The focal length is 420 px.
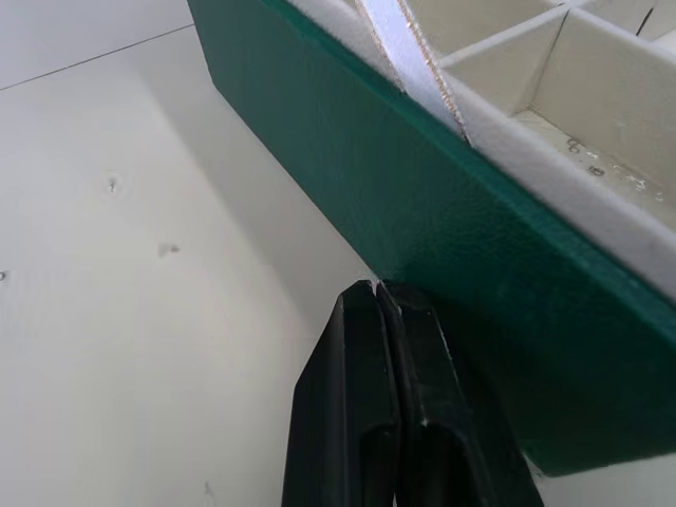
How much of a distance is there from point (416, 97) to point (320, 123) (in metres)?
0.031

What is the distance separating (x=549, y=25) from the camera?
0.392ft

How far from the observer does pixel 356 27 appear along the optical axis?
0.073 m

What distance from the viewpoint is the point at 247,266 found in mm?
117

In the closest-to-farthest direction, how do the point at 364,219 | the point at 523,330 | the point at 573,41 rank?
the point at 523,330 < the point at 364,219 < the point at 573,41

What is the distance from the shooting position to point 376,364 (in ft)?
0.209

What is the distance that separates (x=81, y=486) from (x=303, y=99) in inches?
3.79

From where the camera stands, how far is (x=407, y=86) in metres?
0.067

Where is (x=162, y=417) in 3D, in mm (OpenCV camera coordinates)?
(-40, 38, 95)

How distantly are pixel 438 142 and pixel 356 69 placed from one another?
0.071ft

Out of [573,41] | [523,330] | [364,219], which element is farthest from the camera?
[573,41]

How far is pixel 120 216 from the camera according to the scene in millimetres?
129

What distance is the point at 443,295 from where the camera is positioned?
7.6 centimetres

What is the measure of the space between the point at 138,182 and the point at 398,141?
10.1 centimetres

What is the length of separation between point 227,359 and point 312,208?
5.1 centimetres

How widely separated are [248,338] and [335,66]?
67mm

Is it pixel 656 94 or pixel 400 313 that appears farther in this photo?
pixel 656 94

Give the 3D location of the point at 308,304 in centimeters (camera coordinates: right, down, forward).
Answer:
(-0.7, 1.4, 11.0)

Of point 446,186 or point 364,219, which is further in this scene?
point 364,219

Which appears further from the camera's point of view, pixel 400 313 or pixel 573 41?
pixel 573 41

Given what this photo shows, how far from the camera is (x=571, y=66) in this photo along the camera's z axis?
125 millimetres

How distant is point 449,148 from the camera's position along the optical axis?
0.061m

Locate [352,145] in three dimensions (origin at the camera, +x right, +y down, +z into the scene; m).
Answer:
(0.003, -0.022, 0.084)
